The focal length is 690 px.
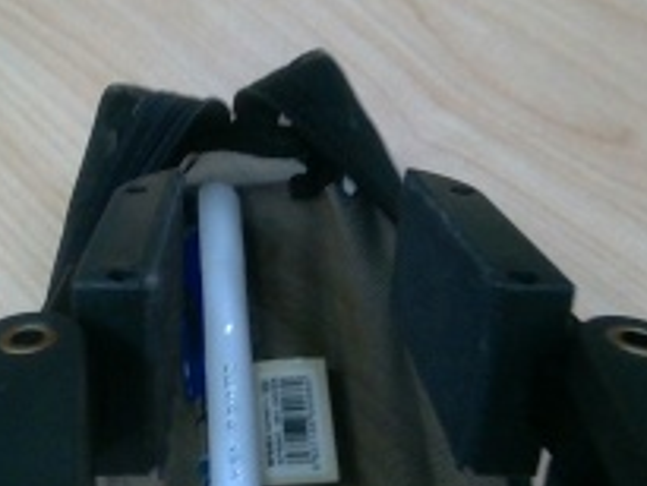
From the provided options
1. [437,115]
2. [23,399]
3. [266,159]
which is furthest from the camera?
[437,115]

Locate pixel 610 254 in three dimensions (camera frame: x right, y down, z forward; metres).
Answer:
(0.086, 0.003, 0.223)

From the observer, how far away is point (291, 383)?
0.19 m

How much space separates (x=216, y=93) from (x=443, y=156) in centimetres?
8.2

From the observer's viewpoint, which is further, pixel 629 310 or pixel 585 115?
pixel 585 115

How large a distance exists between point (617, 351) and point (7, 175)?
0.21m

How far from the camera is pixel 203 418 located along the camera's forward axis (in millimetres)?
188

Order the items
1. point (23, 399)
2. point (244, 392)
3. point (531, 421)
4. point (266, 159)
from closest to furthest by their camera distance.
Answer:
point (23, 399)
point (531, 421)
point (244, 392)
point (266, 159)

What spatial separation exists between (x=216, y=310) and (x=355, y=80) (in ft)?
0.35

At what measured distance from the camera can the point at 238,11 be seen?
0.849 feet

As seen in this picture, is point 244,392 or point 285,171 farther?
point 285,171

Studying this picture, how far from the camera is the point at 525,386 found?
3.20 inches

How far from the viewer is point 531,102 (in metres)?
0.24

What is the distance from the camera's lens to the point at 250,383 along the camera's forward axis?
18.1 centimetres

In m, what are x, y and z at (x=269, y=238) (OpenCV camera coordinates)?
(-0.018, -0.002, 0.220)

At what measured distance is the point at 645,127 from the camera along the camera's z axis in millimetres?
242

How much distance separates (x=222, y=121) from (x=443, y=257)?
0.11m

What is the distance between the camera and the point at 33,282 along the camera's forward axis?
21.0 centimetres

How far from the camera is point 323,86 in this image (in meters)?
0.17

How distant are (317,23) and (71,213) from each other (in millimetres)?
140

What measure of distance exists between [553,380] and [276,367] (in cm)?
11.8

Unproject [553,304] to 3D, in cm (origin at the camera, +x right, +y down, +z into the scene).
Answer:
(2.4, 0.6, 7.8)

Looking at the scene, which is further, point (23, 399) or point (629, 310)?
point (629, 310)
